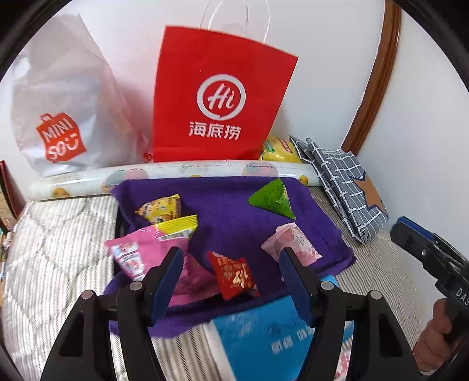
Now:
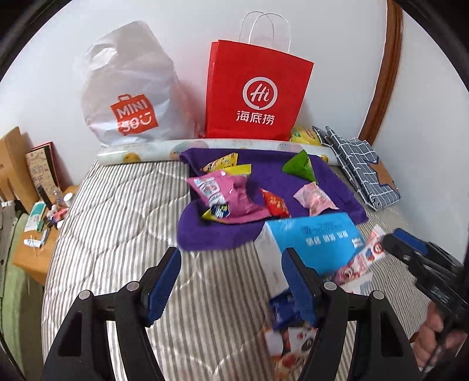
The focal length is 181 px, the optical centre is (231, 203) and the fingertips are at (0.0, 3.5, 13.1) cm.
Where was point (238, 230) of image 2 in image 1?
[179, 319]
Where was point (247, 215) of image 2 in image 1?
[192, 294]
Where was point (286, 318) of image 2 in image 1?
out of view
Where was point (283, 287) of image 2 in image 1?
out of view
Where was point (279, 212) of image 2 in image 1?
[236, 291]
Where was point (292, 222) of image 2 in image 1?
[252, 318]
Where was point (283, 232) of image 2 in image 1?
[236, 339]
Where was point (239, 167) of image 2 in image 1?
[177, 221]
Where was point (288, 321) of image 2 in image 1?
out of view
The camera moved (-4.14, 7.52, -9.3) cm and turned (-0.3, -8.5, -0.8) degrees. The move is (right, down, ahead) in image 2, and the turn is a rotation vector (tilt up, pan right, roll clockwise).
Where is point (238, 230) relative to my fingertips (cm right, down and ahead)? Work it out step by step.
In image 1: (179, 319)
Lens distortion: too large to triangulate
Depth by eye ~ 23.0 cm
Right of the camera = (x - centre x) * depth / focal length = (238 - 231) * 23.0 / 181 = 0.9 cm
Down from the camera = (y - centre y) * depth / focal length = (230 - 203) * 23.0 / 181 = 3.4 cm
From the fingertips = (right, down, depth) - fingertips = (0.9, 3.4, 23.0) - (0.0, 3.5, 13.1) = (0.9, -0.1, 9.9) cm
Between the fingers? no
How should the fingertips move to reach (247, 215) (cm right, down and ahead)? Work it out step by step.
In image 1: (192, 294)
Lens distortion: too large to triangulate
Depth by eye ~ 26.5 cm
Right of the camera = (x - centre x) * depth / focal length = (247 - 231) * 26.5 / 181 = 2.3 cm
Down from the camera = (y - centre y) * depth / focal length = (215 - 203) * 26.5 / 181 = 1.8 cm
From the fingertips = (right, down, depth) - fingertips = (2.3, 1.8, 26.5) - (0.0, 3.5, 13.1) = (2.3, -1.7, 13.4) cm
Between the fingers? no
